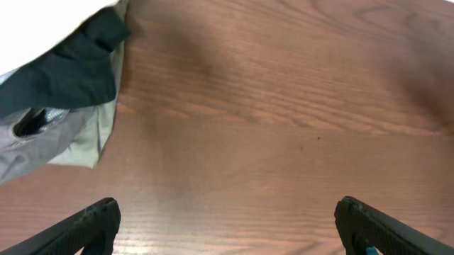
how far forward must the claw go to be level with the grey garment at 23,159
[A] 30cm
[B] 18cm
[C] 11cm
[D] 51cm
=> [C] 11cm
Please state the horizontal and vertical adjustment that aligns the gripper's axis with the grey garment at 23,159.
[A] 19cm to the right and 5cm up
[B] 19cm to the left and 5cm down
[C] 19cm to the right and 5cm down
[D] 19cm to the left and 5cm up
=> [B] 19cm to the left and 5cm down
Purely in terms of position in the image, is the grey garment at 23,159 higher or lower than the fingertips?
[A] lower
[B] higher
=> [B] higher
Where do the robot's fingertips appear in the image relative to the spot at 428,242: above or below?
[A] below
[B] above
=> [B] above
